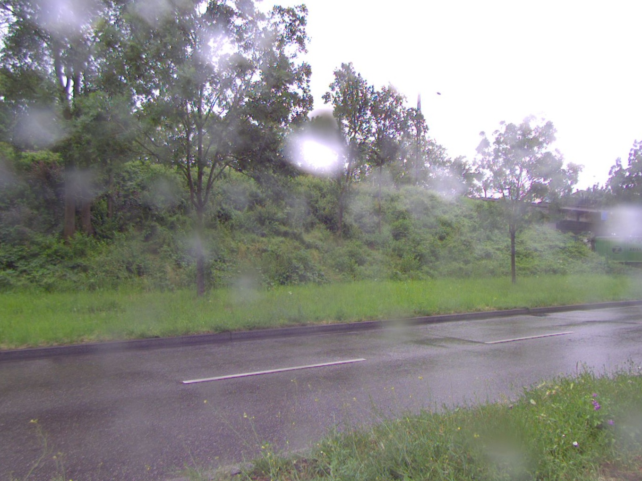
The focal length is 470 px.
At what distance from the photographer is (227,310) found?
36.5ft

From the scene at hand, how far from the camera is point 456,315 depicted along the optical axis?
13.2m

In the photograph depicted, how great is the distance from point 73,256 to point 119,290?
3789 millimetres

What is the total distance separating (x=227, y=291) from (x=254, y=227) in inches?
293

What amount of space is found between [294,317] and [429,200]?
2441 centimetres

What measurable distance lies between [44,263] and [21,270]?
2.16 ft

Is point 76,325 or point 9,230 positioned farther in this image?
point 9,230

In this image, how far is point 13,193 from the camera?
1742 cm

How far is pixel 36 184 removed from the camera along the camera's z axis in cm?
1852

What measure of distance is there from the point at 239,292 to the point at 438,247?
15.4m

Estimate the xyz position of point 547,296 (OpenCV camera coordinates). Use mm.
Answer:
(7910, 1881, 16655)

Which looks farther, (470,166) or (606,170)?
(606,170)

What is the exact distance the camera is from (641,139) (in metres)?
30.2

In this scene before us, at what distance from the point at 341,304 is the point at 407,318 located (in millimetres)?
1798

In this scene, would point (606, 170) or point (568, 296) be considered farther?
point (606, 170)

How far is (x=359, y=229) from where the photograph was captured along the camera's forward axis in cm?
2611

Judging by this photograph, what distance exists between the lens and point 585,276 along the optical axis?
25108 millimetres

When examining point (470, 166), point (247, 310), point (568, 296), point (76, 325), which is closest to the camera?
point (76, 325)

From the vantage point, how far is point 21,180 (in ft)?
57.8

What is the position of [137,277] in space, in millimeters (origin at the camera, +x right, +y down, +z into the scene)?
(-6079, 1168, 15157)

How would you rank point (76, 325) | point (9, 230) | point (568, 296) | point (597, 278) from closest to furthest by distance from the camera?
point (76, 325) < point (9, 230) < point (568, 296) < point (597, 278)

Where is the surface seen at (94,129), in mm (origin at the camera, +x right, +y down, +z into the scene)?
(-4860, -2298, 9792)

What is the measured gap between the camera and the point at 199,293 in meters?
13.2
